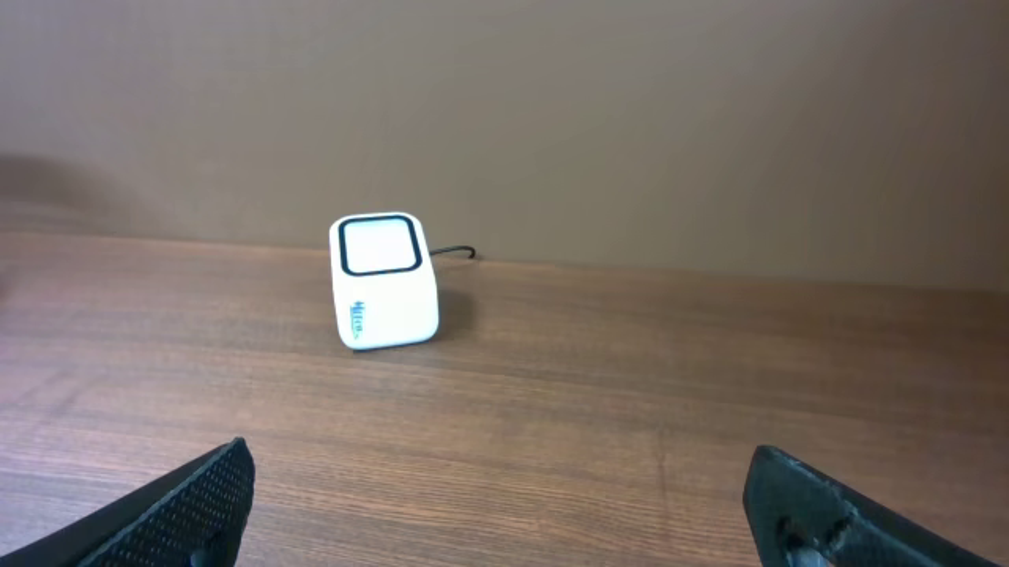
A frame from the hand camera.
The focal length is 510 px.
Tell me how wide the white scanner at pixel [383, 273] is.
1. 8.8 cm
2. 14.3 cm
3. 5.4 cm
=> 1. 8.8 cm
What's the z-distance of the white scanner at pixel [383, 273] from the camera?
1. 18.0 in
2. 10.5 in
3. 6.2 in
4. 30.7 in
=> 1. 18.0 in
